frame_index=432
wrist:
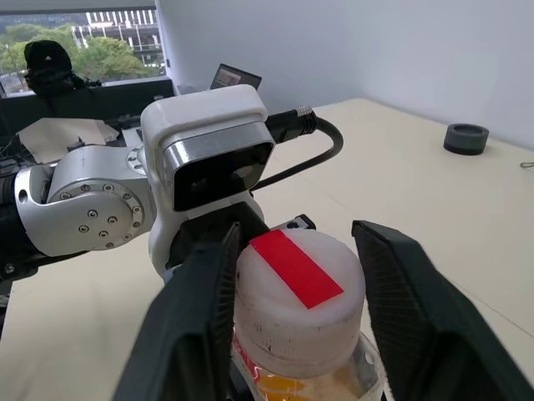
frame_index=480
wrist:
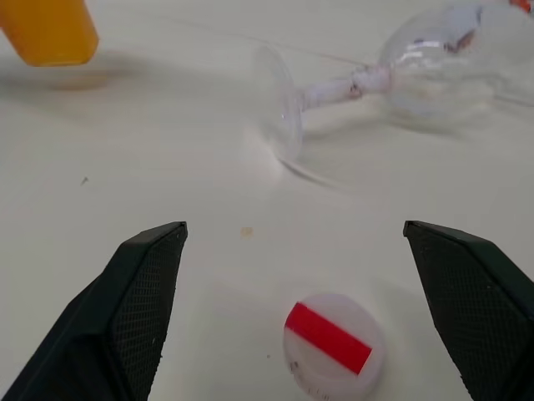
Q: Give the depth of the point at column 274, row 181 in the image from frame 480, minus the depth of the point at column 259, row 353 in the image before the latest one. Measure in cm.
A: 10.3 centimeters
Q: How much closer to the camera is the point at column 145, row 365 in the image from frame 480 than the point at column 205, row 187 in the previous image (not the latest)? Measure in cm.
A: 6.2 centimeters
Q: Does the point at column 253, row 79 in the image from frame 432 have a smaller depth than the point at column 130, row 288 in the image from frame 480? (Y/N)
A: N
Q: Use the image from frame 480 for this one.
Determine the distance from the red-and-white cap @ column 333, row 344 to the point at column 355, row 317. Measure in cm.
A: Approx. 1.8 centimeters
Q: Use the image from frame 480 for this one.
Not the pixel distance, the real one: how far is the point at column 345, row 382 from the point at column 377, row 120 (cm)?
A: Approx. 17.2 centimeters
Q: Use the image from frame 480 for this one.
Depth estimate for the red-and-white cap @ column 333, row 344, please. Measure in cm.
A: Approx. 12.6 centimeters
